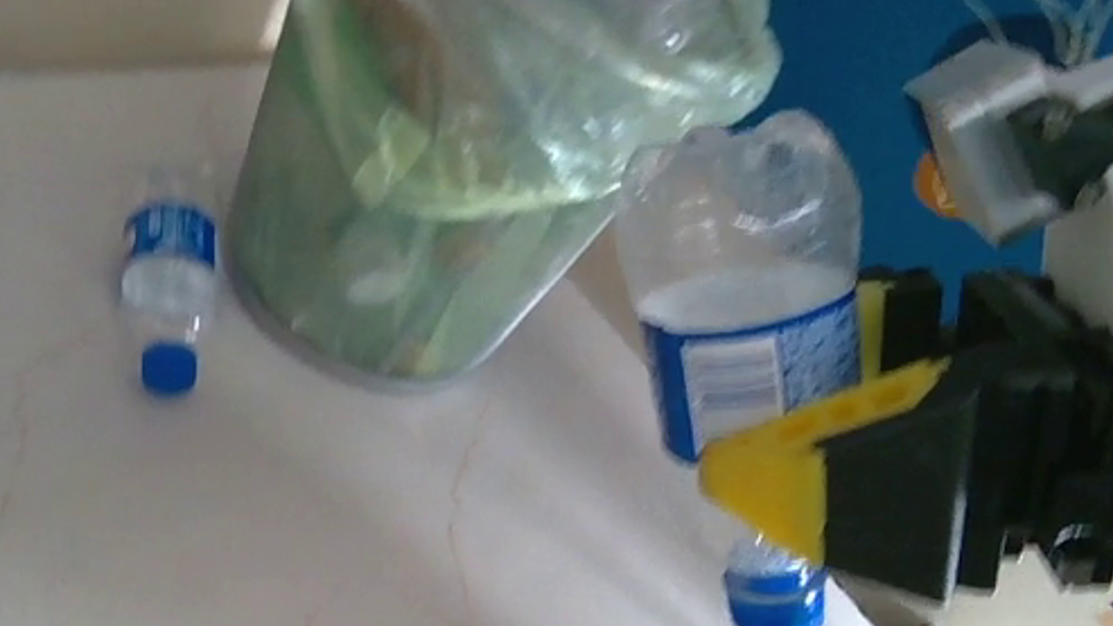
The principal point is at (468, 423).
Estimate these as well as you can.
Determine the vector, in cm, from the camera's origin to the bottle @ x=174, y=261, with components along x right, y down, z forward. (-17.1, -9.4, 51.5)
